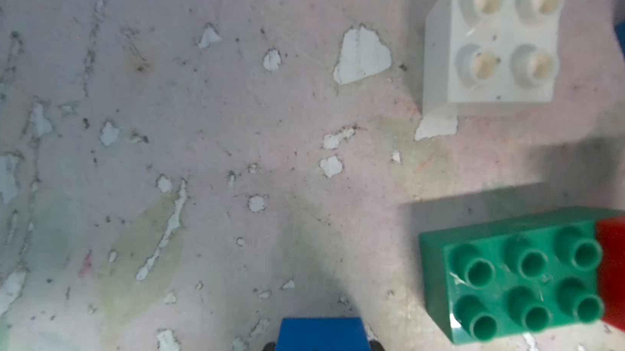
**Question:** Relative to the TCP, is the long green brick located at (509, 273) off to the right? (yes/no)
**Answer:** Yes.

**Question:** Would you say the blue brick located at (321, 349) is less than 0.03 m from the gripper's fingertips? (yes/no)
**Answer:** Yes.

